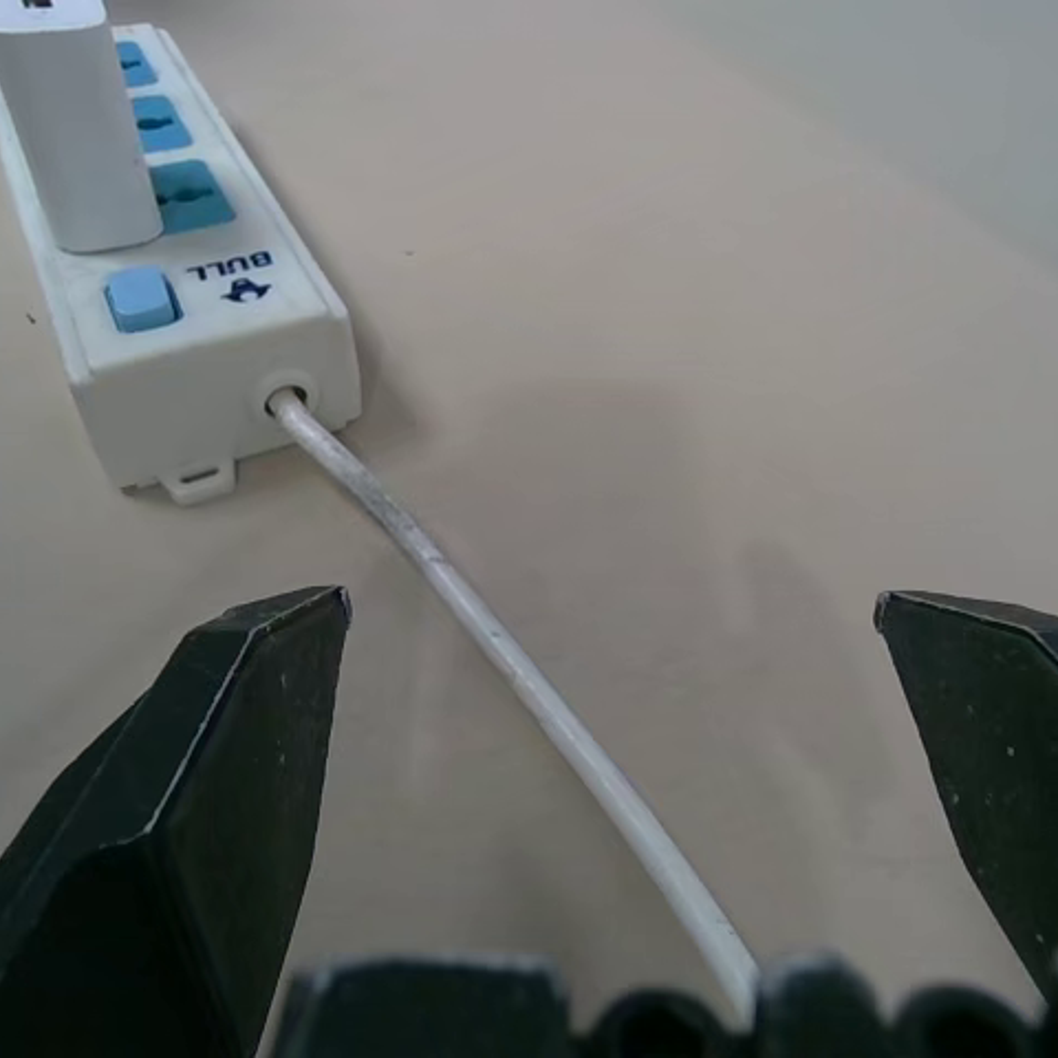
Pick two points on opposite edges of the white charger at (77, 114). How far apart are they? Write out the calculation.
Real size ≈ 2.2 cm
Opposite edges: (17, 135), (126, 98)
Size in the image = √((126 − 17)² + (135 − 98)²) = 115 px
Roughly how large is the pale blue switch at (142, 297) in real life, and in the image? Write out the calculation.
Real size ≈ 1.2 cm
Opposite edges: (111, 308), (170, 289)
Size in the image = √((170 − 111)² + (308 − 289)²) = 62 px
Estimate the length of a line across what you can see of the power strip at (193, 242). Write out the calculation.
Real size ≈ 5.5 cm
Opposite edges: (44, 288), (285, 215)
Size in the image = √((285 − 44)² + (288 − 215)²) = 252 px
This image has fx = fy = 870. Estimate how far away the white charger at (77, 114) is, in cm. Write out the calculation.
Depth = focal length × real size / size in the image = 870 × 2.2 / 115 = 16.6 cm
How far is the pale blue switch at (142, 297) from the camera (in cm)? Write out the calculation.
Depth = focal length × real size / size in the image = 870 × 1.2 / 62 = 16.8 cm
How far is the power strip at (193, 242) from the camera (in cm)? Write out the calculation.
Depth = focal length × real size / size in the image = 870 × 5.5 / 252 = 19.0 cm
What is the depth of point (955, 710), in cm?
8.7
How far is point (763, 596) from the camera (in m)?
0.190
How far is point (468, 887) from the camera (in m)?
0.138
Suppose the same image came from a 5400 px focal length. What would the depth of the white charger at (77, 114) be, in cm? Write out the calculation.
Depth = focal length × real size / size in the image = 5400 × 2.2 / 115 = 103.3 cm
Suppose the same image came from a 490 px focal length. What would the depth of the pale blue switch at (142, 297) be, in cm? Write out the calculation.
Depth = focal length × real size / size in the image = 490 × 1.2 / 62 = 9.5 cm
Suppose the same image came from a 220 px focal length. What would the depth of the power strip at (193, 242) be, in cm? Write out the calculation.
Depth = focal length × real size / size in the image = 220 × 5.5 / 252 = 4.8 cm
